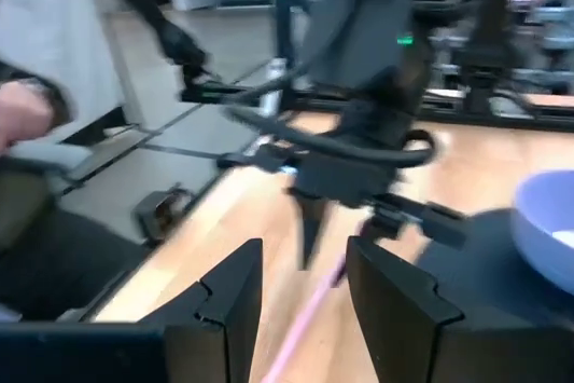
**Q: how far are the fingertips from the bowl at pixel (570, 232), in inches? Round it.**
15 inches

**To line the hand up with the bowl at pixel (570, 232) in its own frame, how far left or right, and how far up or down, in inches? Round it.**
right: 12 inches, down: 4 inches

